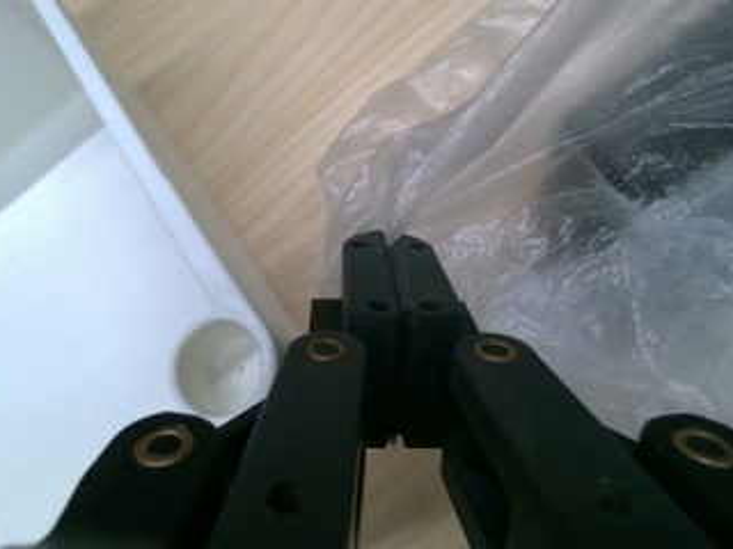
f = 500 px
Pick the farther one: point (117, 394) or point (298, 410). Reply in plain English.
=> Point (117, 394) is deeper.
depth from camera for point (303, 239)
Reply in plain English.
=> It's roughly 17.2 centimeters from the lens.
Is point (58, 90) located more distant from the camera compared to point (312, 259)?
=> Yep.
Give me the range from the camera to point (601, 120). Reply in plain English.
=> Roughly 15.0 centimeters.
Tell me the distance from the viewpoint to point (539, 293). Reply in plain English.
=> It's about 13.7 centimeters away.
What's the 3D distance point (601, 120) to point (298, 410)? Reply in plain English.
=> About 13.4 centimeters apart.
